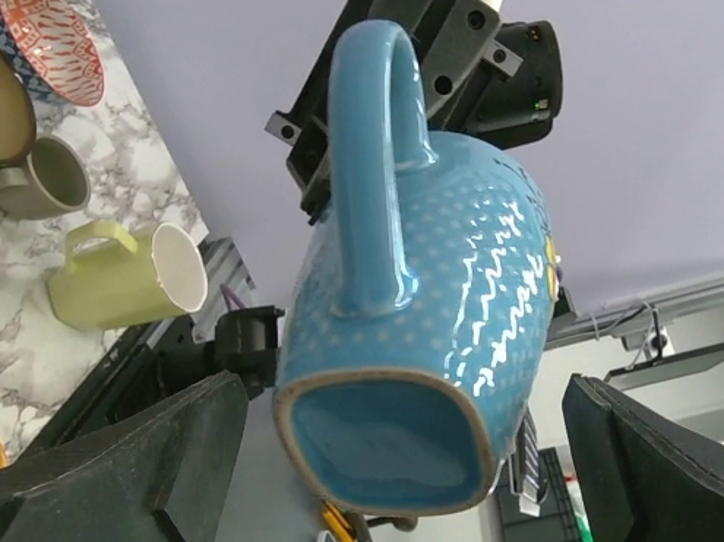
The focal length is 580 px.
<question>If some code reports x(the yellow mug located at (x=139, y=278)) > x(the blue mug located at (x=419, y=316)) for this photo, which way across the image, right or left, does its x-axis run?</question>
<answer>left</answer>
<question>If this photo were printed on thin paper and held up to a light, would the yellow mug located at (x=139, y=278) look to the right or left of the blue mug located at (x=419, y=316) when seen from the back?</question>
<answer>right</answer>
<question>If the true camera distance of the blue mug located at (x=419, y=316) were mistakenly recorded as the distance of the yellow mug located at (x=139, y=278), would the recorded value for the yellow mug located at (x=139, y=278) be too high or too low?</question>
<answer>too low</answer>
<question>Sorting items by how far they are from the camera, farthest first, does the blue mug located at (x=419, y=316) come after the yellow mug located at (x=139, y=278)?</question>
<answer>yes</answer>
